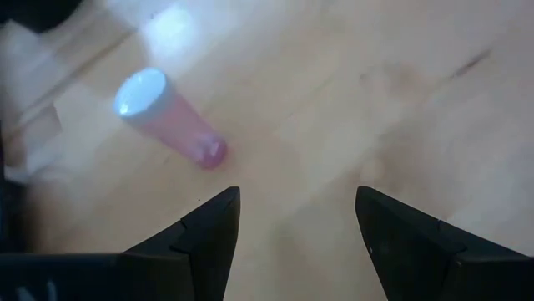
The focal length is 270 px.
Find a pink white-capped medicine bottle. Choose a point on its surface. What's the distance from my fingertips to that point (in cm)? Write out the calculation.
Where the fingertips would meet: pixel (294, 200), depth ≈ 11.0 cm
Pink white-capped medicine bottle: pixel (153, 108), depth ≈ 11.0 cm
Forward = object depth - fingertip depth = 11.0 - 11.0 = 0.0 cm
Right of the fingertips ≈ -5.8 cm
Down from the fingertips ≈ -3.7 cm
Straight-line distance = √(forward² + right² + down²) = √(0.0² + (-5.8)² + (-3.7)²) = 6.9 cm
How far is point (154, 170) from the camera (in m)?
0.18
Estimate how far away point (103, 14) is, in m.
0.30
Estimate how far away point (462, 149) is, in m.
0.12
